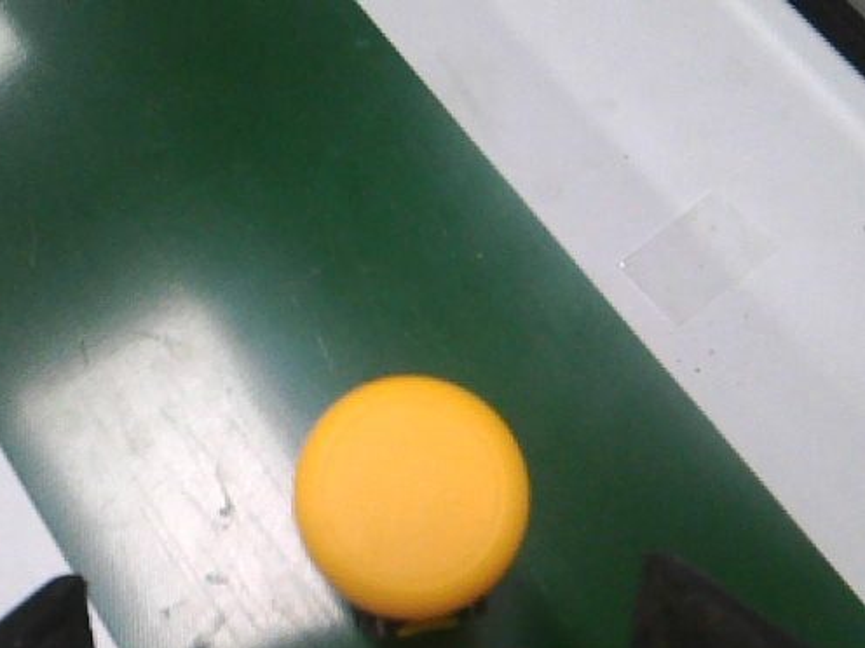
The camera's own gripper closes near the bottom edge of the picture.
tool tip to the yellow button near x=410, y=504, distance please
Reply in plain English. The fingertips are 0.9 inches from the yellow button near x=410, y=504.
